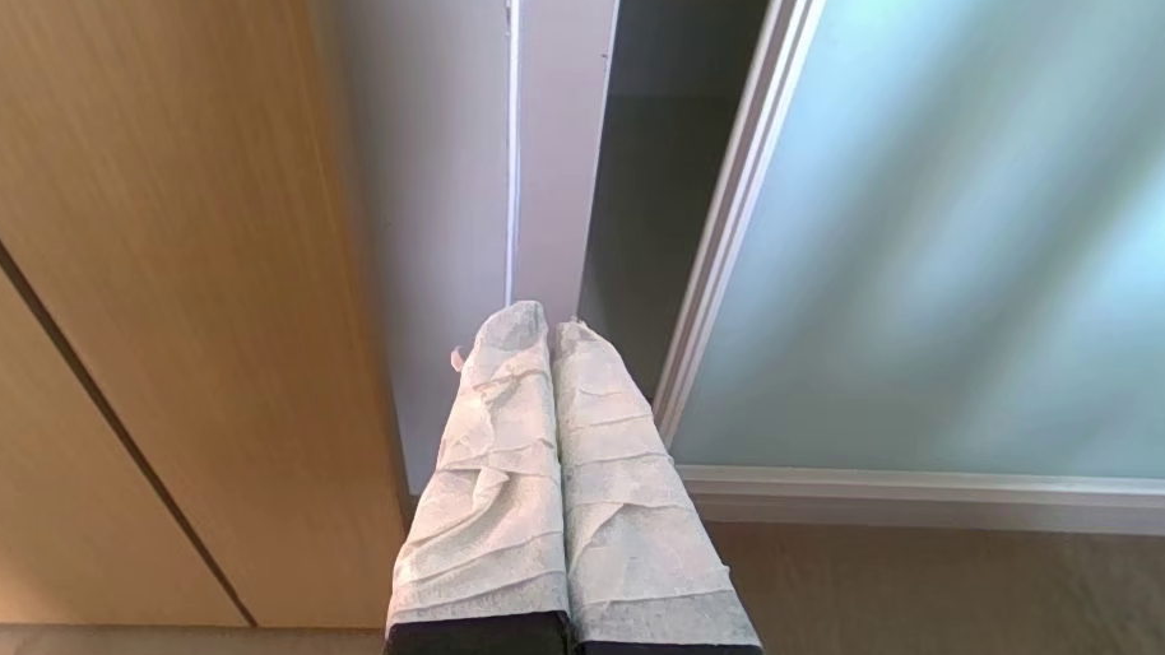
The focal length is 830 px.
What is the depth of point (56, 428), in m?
0.459
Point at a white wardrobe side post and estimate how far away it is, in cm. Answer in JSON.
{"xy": [557, 134], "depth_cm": 45.9}
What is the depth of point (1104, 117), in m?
0.472
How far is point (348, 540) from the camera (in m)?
0.593
